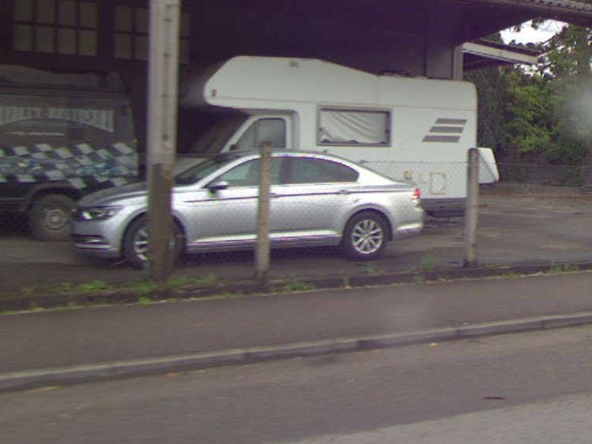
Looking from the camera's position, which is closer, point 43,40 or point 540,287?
point 540,287

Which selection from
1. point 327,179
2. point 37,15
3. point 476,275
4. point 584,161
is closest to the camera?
point 476,275

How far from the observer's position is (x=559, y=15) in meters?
12.6

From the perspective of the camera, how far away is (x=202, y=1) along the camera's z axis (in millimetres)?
14820

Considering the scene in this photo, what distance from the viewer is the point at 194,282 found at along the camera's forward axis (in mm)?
8618

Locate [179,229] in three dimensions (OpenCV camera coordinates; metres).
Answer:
(-1.39, 0.08, 9.84)

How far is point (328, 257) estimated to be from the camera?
1016 cm

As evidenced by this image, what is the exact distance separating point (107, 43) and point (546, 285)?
9197 mm

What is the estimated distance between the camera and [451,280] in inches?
363

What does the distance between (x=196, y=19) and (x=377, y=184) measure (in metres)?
6.12

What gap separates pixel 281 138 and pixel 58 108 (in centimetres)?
327

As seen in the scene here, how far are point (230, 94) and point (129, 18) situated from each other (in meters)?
3.54

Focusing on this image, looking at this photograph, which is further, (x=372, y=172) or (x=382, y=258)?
(x=372, y=172)

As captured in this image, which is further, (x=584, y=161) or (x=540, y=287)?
(x=584, y=161)

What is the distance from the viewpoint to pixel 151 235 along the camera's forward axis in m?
8.51

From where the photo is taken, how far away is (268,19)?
15.3 m

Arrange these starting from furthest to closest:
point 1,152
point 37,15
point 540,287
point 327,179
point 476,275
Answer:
point 37,15 > point 1,152 > point 327,179 > point 476,275 > point 540,287

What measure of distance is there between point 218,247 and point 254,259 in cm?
212

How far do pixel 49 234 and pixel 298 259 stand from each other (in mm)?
3986

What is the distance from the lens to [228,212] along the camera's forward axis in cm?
987

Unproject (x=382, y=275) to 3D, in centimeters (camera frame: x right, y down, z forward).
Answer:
(107, 63, 943)

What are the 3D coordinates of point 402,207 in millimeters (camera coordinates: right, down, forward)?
(1483, -180, 10653)

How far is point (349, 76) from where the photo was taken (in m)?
12.7
